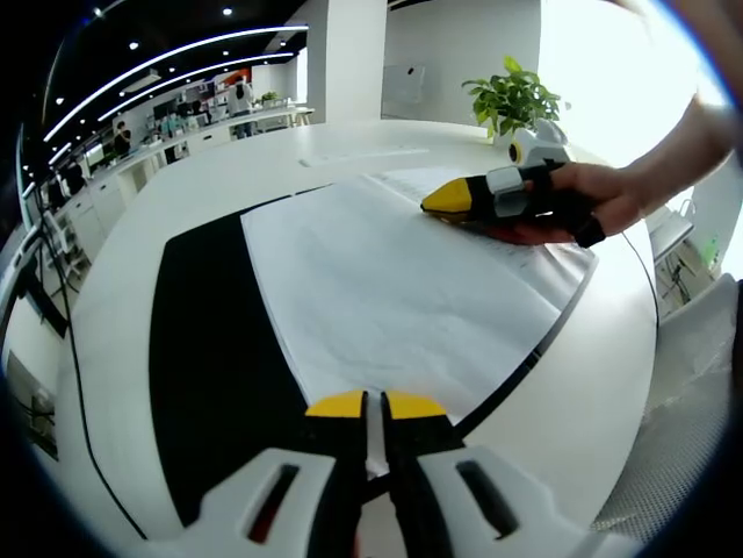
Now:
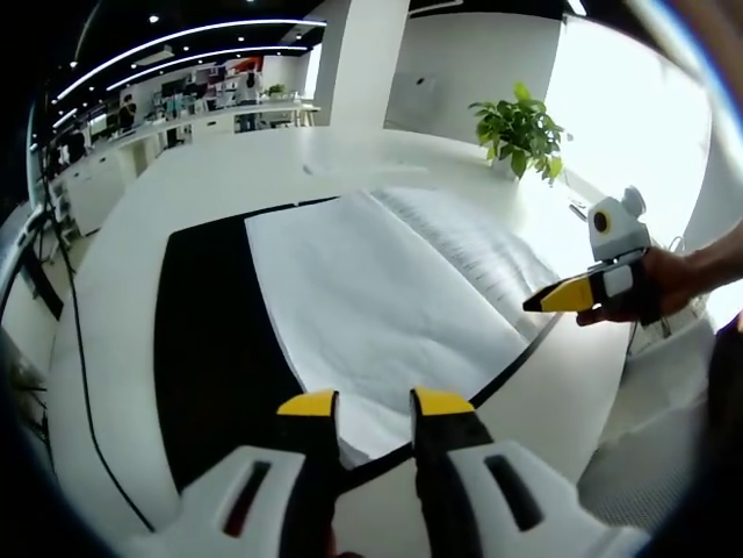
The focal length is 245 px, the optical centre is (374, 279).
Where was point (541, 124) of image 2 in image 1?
[537, 95]
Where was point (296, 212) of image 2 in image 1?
[293, 201]
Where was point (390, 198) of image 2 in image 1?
[392, 179]
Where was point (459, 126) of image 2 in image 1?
[455, 111]
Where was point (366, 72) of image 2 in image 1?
[355, 68]
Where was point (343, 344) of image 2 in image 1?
[350, 332]
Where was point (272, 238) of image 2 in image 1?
[269, 230]
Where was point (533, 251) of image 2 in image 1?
hidden
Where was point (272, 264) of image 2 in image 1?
[269, 255]
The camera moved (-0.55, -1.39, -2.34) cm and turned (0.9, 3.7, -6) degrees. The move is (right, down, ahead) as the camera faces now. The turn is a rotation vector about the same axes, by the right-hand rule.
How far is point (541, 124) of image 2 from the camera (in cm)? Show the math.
Same point in image 1: (537, 95)
Lens distortion: too large to triangulate
Estimated depth ≈ 57.2 cm
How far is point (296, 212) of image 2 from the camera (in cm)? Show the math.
Same point in image 1: (293, 201)
Lens distortion: small
With the camera's turn undone = (293, 201) rotated by (-0.9, -3.7, 6) degrees = (284, 194)
Parallax in y = 194 - 212 = -18 px
Pixels from centre = 194 - 279 = -85 px
Depth = (focal length * move down - pixels from centre * move ahead) / parallax = (245 * (-1.39) - (-85) * (-2.34)) / (-18) = (-340.55 - 198.9) / (-18) = -539.45 / (-18) = 30.0 cm
